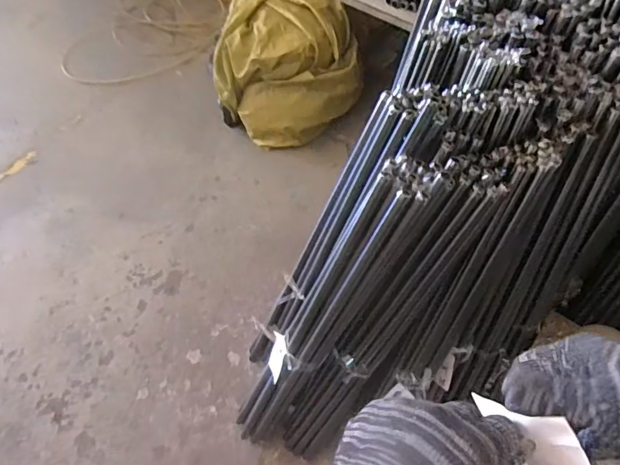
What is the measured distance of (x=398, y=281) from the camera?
836 mm

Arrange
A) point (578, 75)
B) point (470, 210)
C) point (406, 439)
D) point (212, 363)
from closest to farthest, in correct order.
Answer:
point (406, 439)
point (470, 210)
point (578, 75)
point (212, 363)

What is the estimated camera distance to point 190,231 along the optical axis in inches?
62.02

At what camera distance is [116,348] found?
138.4 centimetres

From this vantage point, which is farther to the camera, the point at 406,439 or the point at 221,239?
the point at 221,239

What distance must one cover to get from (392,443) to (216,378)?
114.7 cm

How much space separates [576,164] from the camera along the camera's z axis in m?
0.772

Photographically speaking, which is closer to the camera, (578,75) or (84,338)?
(578,75)

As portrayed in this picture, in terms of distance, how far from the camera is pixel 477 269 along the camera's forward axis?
802mm

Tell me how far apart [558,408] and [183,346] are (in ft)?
4.097

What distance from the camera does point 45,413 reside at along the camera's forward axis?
1.301m

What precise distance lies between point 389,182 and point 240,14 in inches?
48.13

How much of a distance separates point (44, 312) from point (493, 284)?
1.251 meters

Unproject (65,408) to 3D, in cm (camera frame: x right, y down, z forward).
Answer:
(-62.1, 45.5, 131.3)

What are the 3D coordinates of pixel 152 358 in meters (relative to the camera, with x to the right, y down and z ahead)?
(-0.425, 0.348, 1.368)

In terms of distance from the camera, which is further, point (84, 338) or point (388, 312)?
point (84, 338)

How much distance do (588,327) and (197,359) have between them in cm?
102.0

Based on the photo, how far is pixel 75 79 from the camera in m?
1.991

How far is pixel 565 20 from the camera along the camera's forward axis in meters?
0.836

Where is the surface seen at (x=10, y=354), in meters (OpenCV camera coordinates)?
(-0.802, 0.335, 1.406)

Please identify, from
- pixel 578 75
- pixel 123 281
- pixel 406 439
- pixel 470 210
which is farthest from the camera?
pixel 123 281

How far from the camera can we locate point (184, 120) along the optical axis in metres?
1.781

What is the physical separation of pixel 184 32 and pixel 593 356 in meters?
2.116
